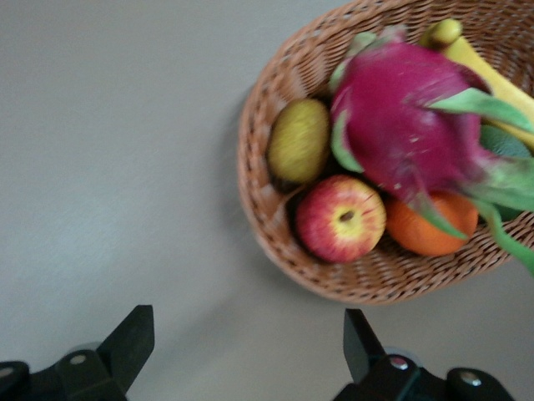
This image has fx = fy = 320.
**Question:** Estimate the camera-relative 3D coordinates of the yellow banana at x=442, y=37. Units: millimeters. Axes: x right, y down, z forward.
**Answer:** 120, -116, 222

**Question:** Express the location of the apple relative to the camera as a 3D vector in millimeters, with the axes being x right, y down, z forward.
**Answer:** 56, 10, 257

